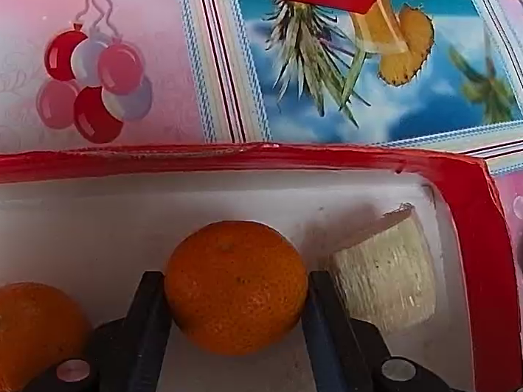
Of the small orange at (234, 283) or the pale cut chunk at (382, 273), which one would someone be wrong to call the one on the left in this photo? the pale cut chunk
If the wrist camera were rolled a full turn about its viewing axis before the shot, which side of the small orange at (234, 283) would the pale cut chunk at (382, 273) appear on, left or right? right
